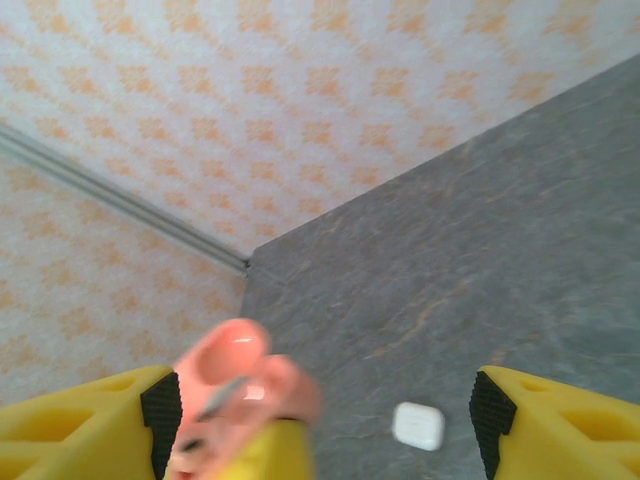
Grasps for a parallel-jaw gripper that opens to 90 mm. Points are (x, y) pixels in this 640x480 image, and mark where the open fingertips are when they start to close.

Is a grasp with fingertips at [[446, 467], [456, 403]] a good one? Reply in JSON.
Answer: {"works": false, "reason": "misses"}

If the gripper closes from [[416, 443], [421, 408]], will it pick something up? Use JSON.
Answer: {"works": false, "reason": "too_narrow"}

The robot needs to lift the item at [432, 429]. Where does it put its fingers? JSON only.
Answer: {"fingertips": [[416, 457], [426, 397]]}

